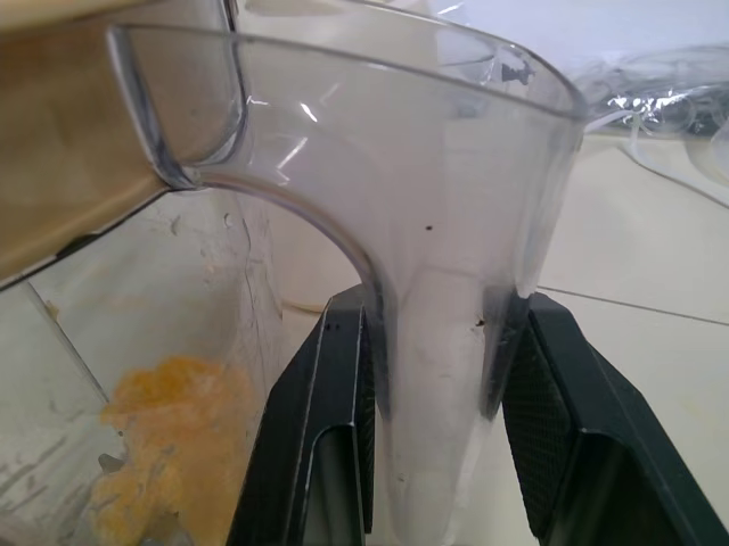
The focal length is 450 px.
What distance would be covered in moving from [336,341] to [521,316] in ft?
0.105

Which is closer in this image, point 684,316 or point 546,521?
point 546,521

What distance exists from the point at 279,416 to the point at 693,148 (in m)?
0.469

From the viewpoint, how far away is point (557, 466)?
2.44 inches

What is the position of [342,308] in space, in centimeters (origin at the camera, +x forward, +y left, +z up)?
(7.8, 0.3, -0.6)

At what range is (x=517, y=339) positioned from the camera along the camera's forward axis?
0.077 metres

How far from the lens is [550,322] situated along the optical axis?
0.242 ft

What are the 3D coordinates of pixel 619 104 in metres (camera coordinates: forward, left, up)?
(0.423, -0.247, 0.163)

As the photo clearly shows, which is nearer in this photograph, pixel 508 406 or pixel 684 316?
pixel 508 406

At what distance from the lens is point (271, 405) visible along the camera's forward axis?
0.063 metres

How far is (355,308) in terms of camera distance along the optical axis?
0.255ft

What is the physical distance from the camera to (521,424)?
0.074 meters

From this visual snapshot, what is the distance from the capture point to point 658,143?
1.329 ft

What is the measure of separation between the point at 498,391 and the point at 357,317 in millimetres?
31

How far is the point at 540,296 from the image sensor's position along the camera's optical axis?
7.9 centimetres

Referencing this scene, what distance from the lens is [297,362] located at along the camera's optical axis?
0.226ft

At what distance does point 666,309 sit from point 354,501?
0.247 m

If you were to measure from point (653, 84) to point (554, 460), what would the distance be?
484mm

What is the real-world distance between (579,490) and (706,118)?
0.487 meters

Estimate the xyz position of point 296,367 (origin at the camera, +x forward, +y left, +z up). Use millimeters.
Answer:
(68, 10, -14)
